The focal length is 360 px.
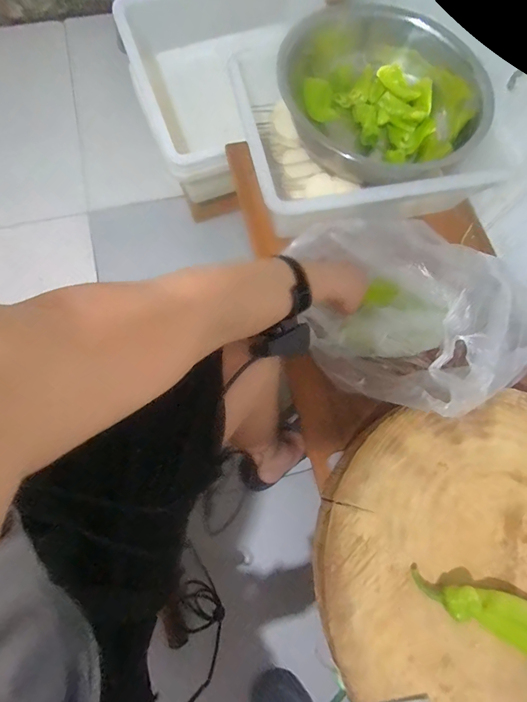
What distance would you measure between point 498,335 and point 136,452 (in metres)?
0.47

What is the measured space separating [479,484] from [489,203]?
46.6cm

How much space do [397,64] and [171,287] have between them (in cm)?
59.6

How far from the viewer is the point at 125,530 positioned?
38.8 cm

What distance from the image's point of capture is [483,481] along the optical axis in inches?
18.86

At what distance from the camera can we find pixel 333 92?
594 mm

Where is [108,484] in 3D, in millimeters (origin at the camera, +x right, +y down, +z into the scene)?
(-161, 138, 376)

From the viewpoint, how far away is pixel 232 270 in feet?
0.96

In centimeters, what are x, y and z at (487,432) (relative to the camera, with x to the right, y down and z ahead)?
(30.2, 10.9, 49.4)

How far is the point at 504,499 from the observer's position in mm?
471

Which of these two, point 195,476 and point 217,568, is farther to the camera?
point 217,568

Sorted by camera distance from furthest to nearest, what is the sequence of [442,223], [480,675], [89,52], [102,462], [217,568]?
1. [89,52]
2. [217,568]
3. [442,223]
4. [480,675]
5. [102,462]

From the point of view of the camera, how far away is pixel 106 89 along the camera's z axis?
113.4cm

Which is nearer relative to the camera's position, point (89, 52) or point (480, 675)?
point (480, 675)

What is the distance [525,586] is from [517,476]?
0.412ft

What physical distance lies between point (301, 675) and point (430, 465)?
1.821 ft

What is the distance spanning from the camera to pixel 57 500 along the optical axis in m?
0.34

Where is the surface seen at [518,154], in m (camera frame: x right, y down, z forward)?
(0.390, -0.300, 0.553)

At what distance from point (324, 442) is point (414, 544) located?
16.8cm

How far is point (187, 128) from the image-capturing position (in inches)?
33.92

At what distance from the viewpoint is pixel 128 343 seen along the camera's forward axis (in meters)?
0.21

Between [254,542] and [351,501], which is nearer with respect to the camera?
[351,501]

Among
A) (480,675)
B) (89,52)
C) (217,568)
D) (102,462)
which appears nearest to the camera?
(102,462)
